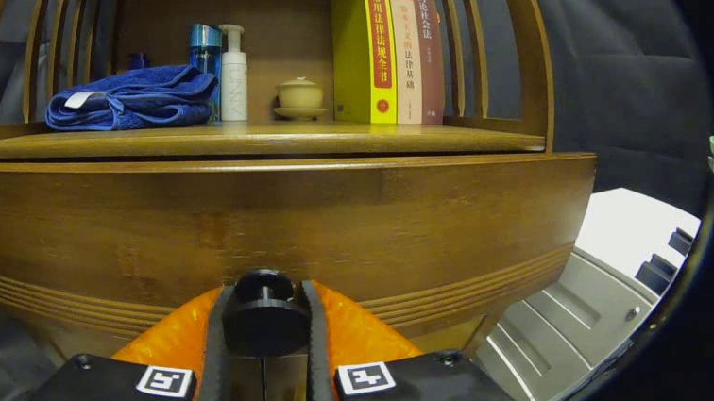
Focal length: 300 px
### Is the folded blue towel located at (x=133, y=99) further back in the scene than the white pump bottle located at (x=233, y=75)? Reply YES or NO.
NO.

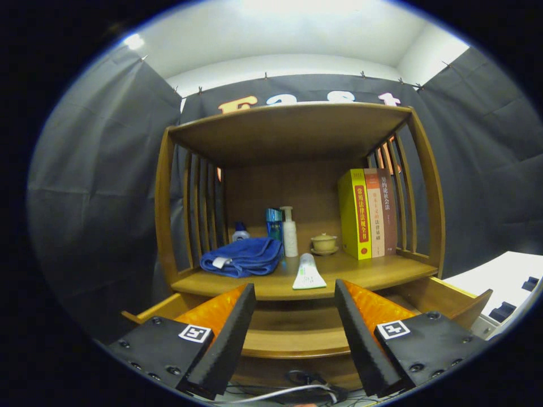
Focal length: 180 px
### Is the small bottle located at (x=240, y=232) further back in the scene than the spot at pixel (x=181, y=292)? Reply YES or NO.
YES.

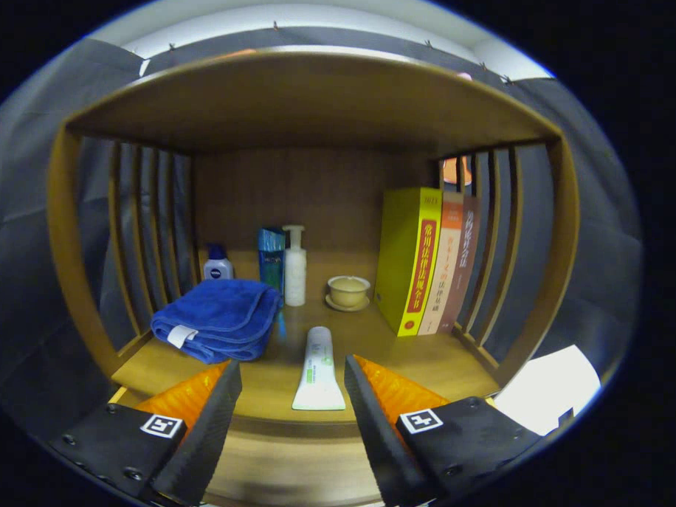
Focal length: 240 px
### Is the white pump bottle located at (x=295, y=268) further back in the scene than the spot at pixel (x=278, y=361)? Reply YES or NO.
YES.

